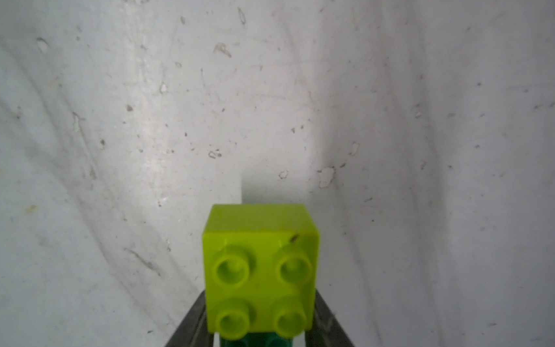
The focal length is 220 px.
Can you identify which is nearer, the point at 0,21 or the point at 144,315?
the point at 0,21

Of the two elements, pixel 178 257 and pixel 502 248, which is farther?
pixel 502 248

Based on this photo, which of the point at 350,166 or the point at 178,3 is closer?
the point at 178,3

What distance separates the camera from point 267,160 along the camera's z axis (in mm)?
91

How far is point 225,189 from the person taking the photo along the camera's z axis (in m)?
0.091

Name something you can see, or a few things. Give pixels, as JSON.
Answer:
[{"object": "lime brick", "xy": [259, 262]}]

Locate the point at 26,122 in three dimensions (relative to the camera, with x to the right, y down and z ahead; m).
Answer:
(-0.095, -0.018, 0.075)

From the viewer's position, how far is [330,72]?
0.284 feet

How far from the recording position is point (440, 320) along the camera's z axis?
0.414 feet

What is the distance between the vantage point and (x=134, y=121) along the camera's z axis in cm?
8.1

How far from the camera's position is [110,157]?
8.2cm

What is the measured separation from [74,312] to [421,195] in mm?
171

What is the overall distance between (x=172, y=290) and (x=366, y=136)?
109 mm

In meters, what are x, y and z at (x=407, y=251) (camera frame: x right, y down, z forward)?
(0.062, 0.035, 0.112)

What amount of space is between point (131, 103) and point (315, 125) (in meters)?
0.072

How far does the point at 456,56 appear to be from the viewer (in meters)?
0.092

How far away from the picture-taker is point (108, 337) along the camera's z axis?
0.102 meters

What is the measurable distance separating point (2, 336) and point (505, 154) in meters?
0.249
